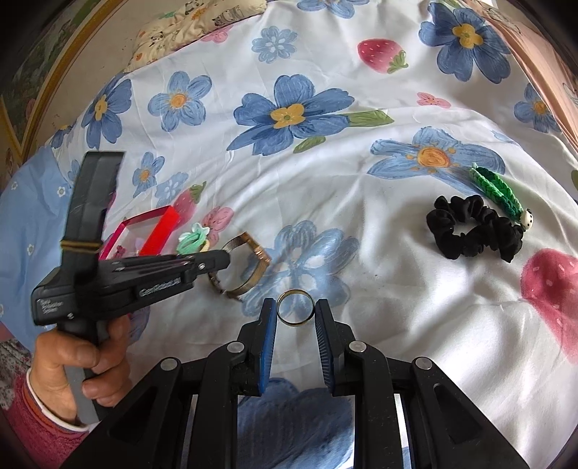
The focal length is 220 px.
[request] distance between the spot at (215,143) and the black scrunchie at (473,227) in metres? Number only. If something is missing from the image, reply 'N/A'.
[reply] 0.526
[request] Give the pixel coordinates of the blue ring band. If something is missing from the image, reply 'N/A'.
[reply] N/A
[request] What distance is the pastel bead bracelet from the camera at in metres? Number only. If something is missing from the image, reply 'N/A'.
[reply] N/A
[request] What's the spatial distance between the spot at (331,143) and the spot at (345,233) in metres? Number only.
[reply] 0.173
